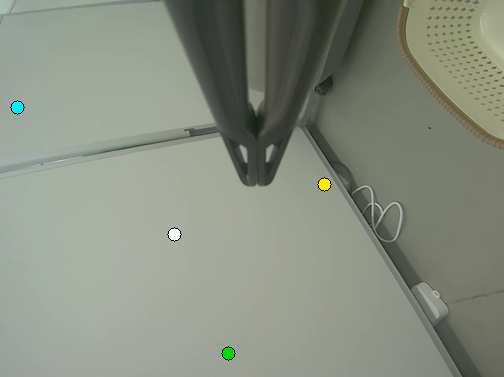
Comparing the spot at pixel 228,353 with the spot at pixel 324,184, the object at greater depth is the spot at pixel 324,184.
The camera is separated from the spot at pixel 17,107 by 0.909 m.
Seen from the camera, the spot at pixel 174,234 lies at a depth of 0.701 m.
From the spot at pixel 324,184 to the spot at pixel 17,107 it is 1.129 m.
